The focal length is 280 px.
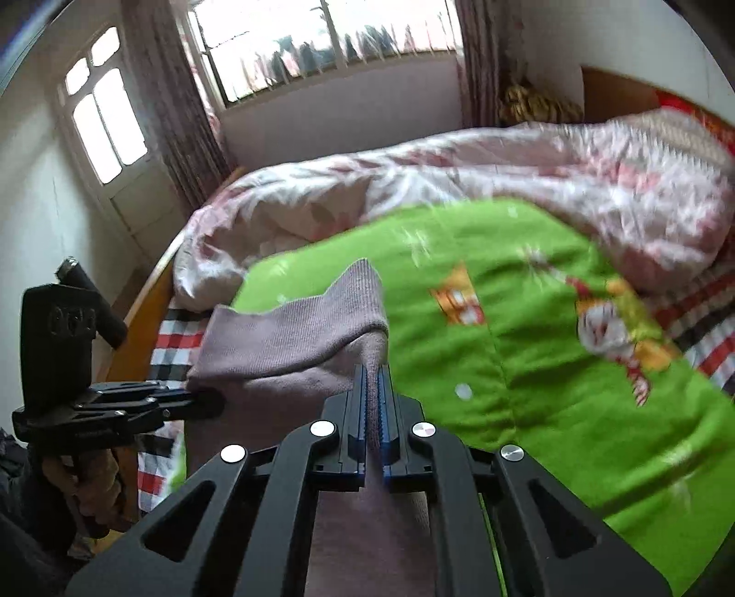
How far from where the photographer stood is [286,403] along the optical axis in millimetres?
139

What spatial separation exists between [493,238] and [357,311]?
0.188 meters

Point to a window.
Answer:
[321,41]

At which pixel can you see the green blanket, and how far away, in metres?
[528,358], 0.169 metres

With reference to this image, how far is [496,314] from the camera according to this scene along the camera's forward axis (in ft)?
0.637

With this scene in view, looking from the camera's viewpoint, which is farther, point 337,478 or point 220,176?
point 220,176

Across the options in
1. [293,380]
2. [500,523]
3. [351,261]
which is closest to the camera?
[500,523]

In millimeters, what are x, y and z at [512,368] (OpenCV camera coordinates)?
(96, 41, 168)

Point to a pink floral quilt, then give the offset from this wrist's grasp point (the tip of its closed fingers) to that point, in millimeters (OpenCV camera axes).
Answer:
[459,179], offset (175, -280, 361)

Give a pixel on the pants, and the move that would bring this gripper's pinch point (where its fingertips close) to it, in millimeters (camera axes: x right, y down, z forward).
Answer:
(294, 340), offset (-41, -19, 19)

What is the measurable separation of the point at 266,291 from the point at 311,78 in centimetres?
167.0

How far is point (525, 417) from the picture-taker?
5.92 inches

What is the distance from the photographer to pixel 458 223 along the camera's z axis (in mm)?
291

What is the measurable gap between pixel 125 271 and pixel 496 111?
2811mm

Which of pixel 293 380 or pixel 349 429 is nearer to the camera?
pixel 349 429

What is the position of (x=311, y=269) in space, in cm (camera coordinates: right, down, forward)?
(-6.4, -4.1, 31.3)

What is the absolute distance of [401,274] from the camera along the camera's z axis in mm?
244

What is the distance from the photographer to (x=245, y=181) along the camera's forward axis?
2.542ft

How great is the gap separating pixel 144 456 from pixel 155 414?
0.416 m

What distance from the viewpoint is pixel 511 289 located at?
20.5 centimetres

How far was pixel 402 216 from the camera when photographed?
350 mm
